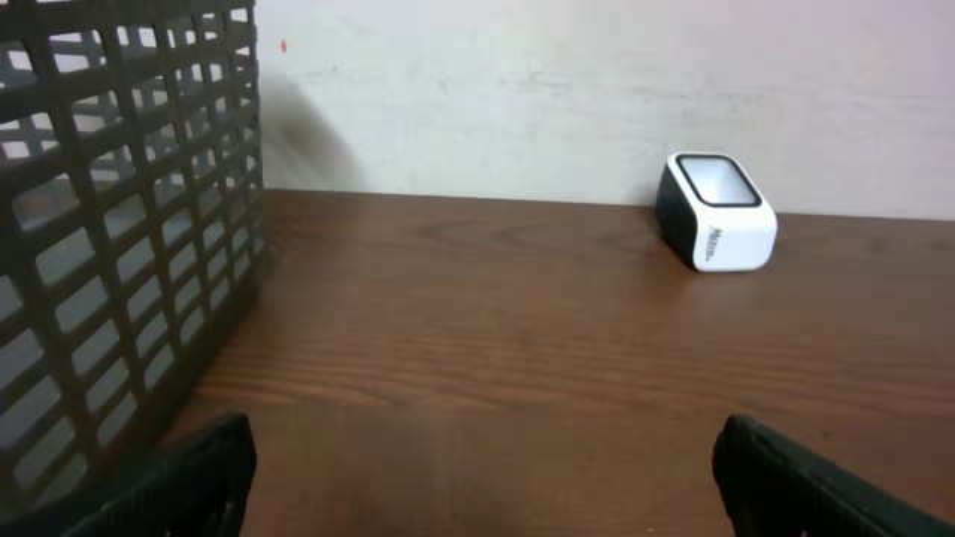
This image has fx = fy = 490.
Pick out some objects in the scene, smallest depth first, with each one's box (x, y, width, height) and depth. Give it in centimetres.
gray plastic basket: [0, 0, 264, 521]; 22.7 cm
white and black box: [655, 154, 122, 117]; 47.1 cm

